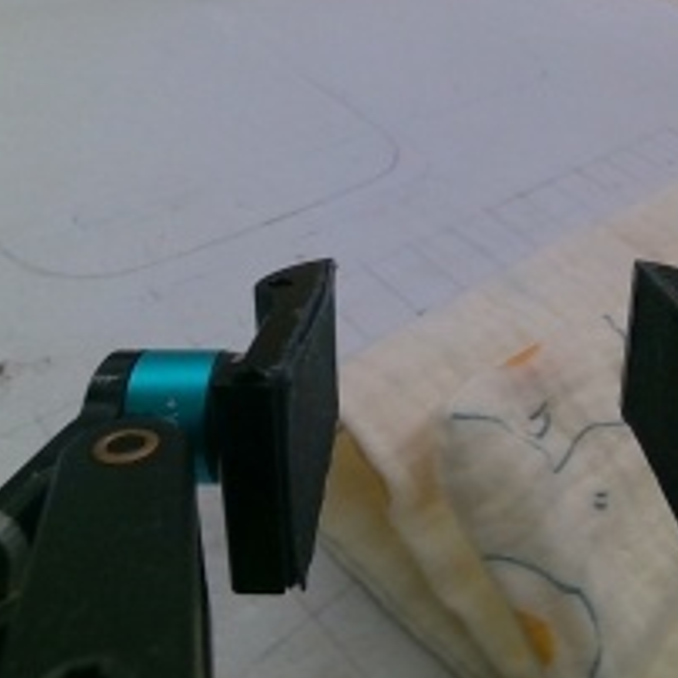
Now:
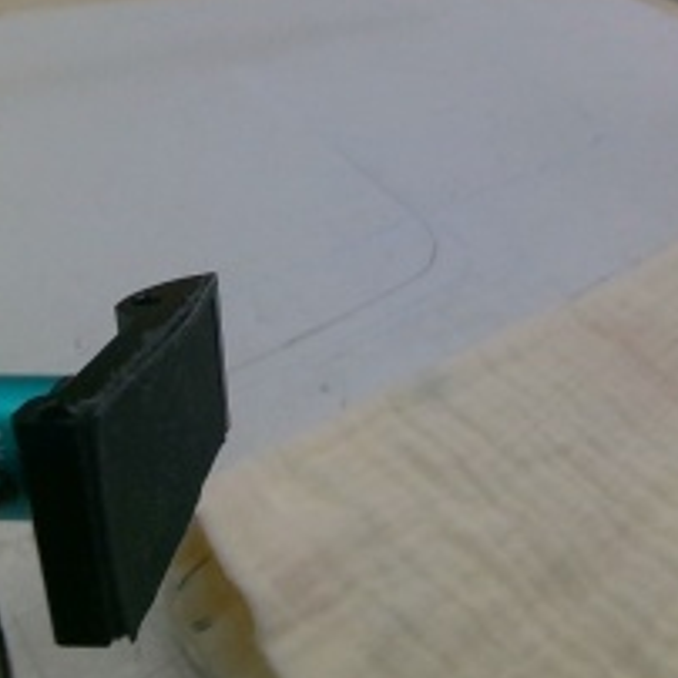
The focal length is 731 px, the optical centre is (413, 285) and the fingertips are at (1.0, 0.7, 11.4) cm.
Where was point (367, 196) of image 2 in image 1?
[333, 112]
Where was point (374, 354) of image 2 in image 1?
[344, 233]
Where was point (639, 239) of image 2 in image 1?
[583, 153]
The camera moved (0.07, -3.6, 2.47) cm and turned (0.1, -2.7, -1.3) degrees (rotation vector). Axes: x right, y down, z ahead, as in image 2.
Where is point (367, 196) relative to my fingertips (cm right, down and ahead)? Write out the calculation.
Same point in image 1: (333, 112)
Lens distortion: small
With the camera's turn undone = (333, 112) rotated by (-0.1, 2.7, 1.3) degrees = (372, 113)
Parallax in y = 113 − 196 = -83 px
Pixels from centre = 113 − 285 = -172 px
Depth = (focal length × move down − pixels from centre × move ahead) / parallax = (731 × (-3.6) − (-172) × 2.47) / (-83) = (-2631.6 − (-424.84)) / (-83) = -2206.76 / (-83) = 26.6 cm
Right of the camera = (x − centre x) × depth / focal length = (367 − 413) × 26.6 / 731 = -1.7 cm
Down from the camera = (y − centre y) × depth / focal length = (196 − 285) × 26.6 / 731 = -3.2 cm
Offset = (right, down, depth) − fingertips = (-1.7, -3.2, 26.6) − (1.0, 0.7, 11.4) = (-2.7, -3.9, 15.2) cm
If I closed now, would that point be between the fingertips? no
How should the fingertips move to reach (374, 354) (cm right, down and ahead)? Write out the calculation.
Same point in image 1: (344, 233)
Lens distortion: small
With the camera's turn undone = (344, 233) rotated by (-0.1, 2.7, 1.3) degrees = (380, 233)
Parallax in y = 233 − 354 = -121 px
Pixels from centre = 233 − 285 = -52 px
Depth = (focal length × move down − pixels from centre × move ahead) / parallax = (731 × (-3.6) − (-52) × 2.47) / (-121) = (-2631.6 − (-128.44)) / (-121) = -2503.16 / (-121) = 20.7 cm
Right of the camera = (x − centre x) × depth / focal length = (374 − 413) × 20.7 / 731 = -1.1 cm
Down from the camera = (y − centre y) × depth / focal length = (354 − 285) × 20.7 / 731 = 2.0 cm
Offset = (right, down, depth) − fingertips = (-1.1, 2.0, 20.7) − (1.0, 0.7, 11.4) = (-2.1, 1.3, 9.3) cm
If I closed now, would that point be between the fingertips? no
